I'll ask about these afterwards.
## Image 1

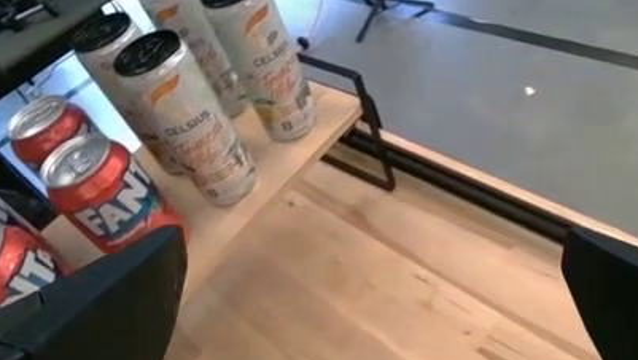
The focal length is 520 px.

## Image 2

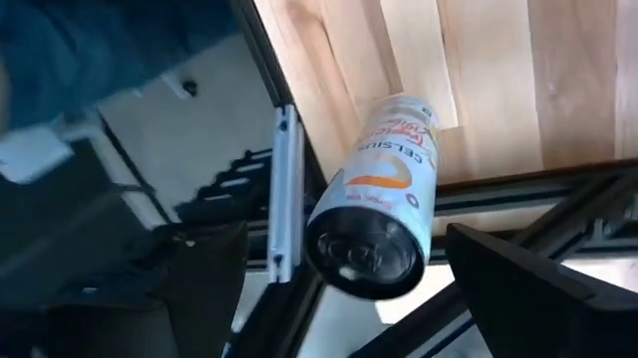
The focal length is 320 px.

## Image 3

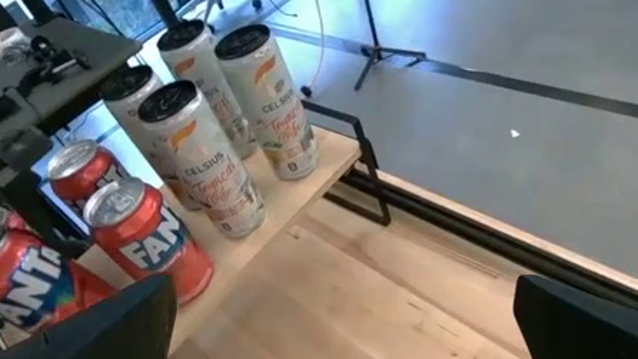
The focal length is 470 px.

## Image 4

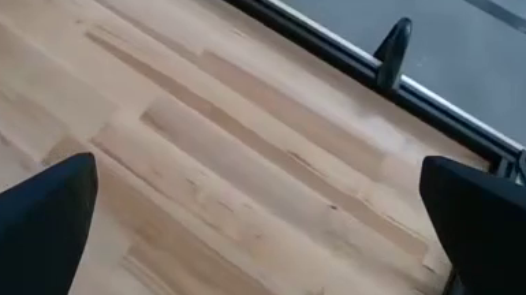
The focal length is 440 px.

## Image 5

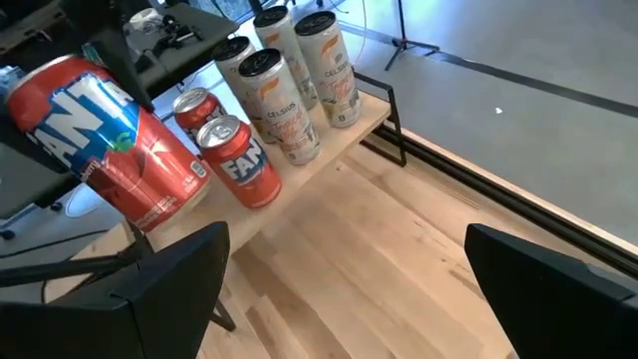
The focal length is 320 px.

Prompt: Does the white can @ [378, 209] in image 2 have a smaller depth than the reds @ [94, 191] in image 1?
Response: yes

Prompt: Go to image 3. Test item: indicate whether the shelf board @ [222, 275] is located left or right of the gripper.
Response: left

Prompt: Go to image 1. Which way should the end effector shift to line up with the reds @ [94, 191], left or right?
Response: left

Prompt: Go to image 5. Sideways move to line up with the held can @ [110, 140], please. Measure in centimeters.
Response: left by 14.8 centimetres

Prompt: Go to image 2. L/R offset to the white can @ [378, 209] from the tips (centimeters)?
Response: right by 1.2 centimetres

